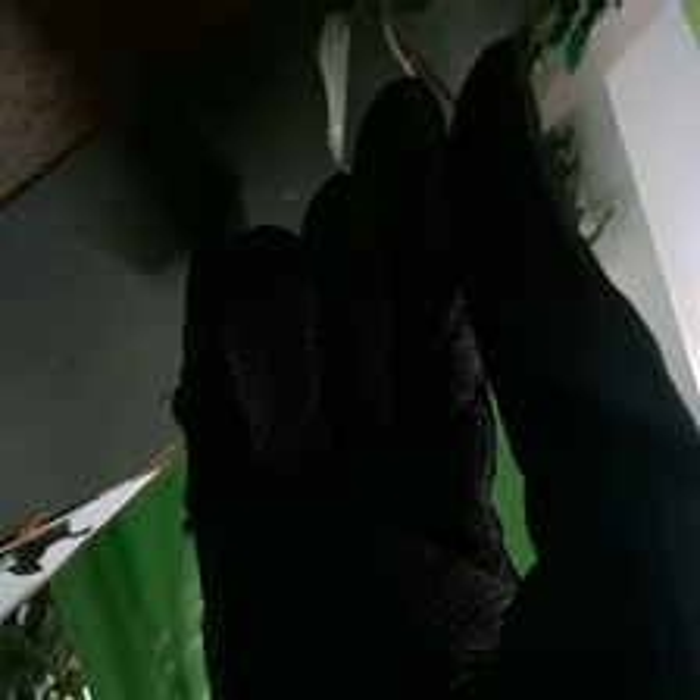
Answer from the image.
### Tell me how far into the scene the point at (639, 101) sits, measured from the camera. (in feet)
8.7 ft.

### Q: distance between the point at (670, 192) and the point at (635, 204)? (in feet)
0.7 ft.

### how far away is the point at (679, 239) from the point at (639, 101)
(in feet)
2.2 ft.

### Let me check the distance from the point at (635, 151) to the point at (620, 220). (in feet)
1.0 ft.

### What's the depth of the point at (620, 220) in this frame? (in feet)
9.3 ft.

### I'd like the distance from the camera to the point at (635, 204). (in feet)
9.1 ft.

